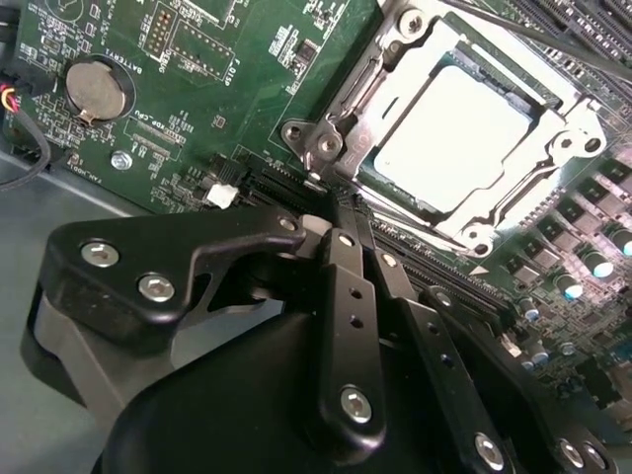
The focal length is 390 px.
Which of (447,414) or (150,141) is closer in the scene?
(447,414)

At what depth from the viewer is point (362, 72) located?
127 mm

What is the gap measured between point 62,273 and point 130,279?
11mm

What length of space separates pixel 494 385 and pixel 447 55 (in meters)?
0.10

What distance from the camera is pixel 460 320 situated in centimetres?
10.9

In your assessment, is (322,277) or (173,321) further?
(322,277)

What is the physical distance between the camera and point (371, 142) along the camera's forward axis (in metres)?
0.14

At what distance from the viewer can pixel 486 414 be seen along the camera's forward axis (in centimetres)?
7.4

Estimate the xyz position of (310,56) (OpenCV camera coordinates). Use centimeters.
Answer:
(-0.1, -5.9, 13.0)

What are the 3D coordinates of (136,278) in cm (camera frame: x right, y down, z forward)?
(-3.2, 0.8, 7.0)

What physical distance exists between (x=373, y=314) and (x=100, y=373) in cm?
5.4

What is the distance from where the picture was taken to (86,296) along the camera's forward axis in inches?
2.59

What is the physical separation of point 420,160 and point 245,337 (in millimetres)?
94

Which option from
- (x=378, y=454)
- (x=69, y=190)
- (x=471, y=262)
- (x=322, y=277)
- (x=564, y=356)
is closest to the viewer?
(x=378, y=454)

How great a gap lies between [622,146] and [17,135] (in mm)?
227

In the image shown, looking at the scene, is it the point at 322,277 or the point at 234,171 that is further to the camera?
the point at 234,171

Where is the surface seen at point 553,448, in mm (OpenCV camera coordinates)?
(47, 42, 75)

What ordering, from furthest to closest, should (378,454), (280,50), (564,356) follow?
(564,356), (280,50), (378,454)

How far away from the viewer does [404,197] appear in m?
0.15

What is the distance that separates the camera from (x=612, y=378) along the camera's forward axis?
19.8 cm

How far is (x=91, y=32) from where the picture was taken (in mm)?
129

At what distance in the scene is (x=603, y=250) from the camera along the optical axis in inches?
6.55

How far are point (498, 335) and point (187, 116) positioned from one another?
0.540 ft
